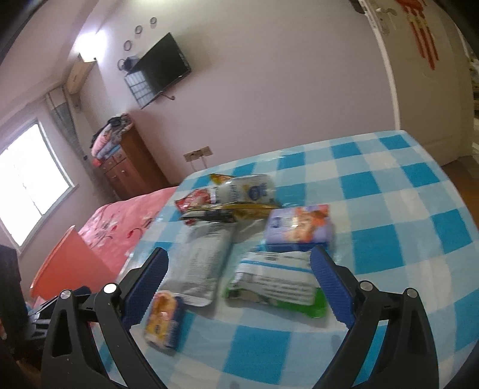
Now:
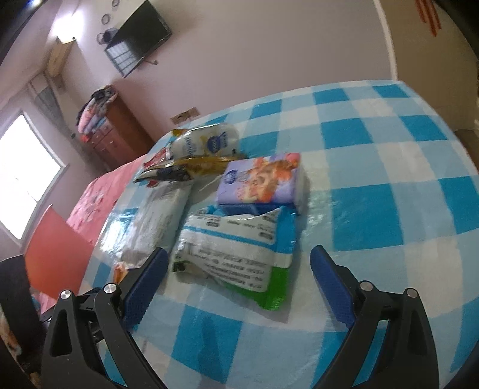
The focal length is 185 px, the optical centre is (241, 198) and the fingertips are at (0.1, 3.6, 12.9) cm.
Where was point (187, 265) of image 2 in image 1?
[242, 291]
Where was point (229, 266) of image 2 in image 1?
[287, 288]
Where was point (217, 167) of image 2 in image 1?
[260, 213]
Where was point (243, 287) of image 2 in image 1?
[296, 302]
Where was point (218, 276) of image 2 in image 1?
[275, 297]
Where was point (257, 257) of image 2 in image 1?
[308, 280]
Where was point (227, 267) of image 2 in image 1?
[285, 289]
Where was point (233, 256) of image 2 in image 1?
[289, 281]
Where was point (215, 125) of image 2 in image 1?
[255, 176]
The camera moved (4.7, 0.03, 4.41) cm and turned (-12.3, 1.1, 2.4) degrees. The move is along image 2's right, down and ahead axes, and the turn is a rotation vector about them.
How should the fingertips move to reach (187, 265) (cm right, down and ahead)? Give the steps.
Match in image 1: (242, 291)
Lens distortion: too large to triangulate
Estimated depth: about 14.4 cm
Right of the camera: about -4.5 cm
Down from the camera: about 5.6 cm
Offset = (right, down, depth) - fingertips = (-4.5, 5.6, 14.4) - (0.1, 3.6, 12.9) = (-4.6, 2.0, 1.5) cm
If I closed now, would that point be between the fingertips? no
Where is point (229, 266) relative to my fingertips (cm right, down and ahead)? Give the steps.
Match in image 1: (287, 288)
Lens distortion: too large to triangulate
Estimated depth: about 11.6 cm
Right of the camera: about -0.8 cm
Down from the camera: about 4.5 cm
Offset = (right, down, depth) - fingertips = (-0.8, 4.5, 11.6) - (0.1, 3.6, 12.9) = (-0.9, 0.9, -1.3) cm
If I closed now, would that point be between the fingertips? yes
